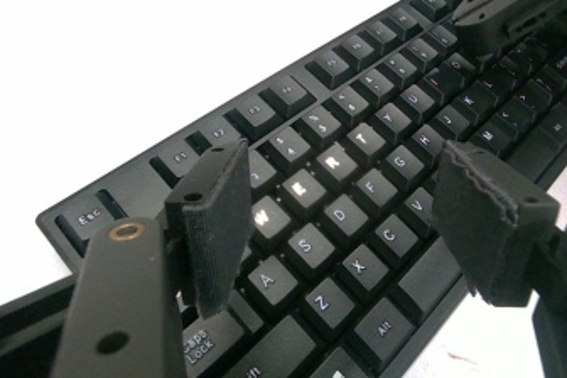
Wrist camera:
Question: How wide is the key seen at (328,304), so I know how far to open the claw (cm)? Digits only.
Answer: 1.6

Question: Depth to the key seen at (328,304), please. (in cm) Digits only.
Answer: 12.7

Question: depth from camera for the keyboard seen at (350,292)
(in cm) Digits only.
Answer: 13.3

